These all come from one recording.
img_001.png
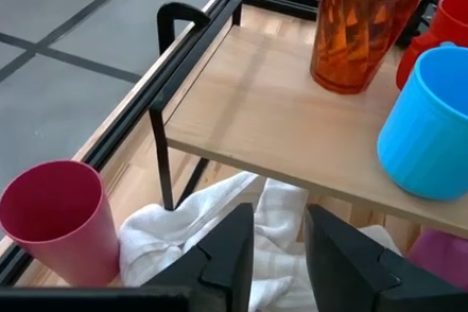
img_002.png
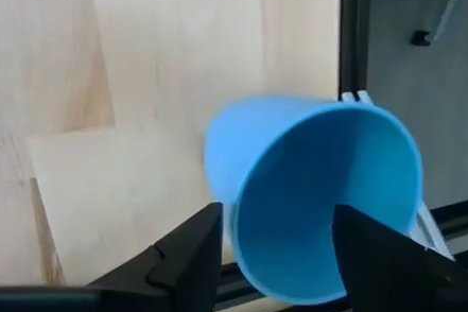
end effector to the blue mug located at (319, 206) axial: 5.0 cm.
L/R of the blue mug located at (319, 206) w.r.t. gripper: Right.
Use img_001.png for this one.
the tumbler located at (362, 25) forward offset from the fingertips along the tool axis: 21.3 cm.
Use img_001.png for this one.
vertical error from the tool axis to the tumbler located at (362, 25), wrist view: 6.4 cm up.
